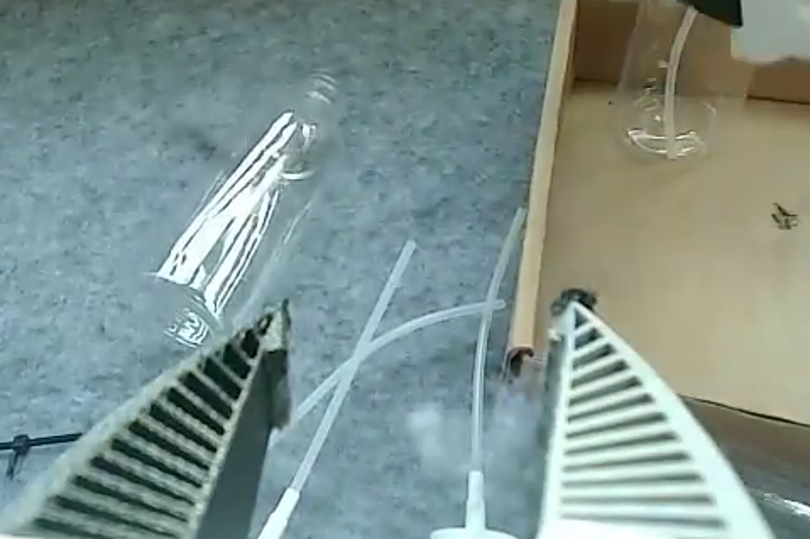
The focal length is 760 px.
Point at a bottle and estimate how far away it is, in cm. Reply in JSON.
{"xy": [680, 93], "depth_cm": 27.0}
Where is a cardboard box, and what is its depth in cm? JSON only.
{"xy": [734, 304], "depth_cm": 24.1}
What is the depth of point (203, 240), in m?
0.234
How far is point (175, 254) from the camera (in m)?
0.235
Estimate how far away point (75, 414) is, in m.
0.244
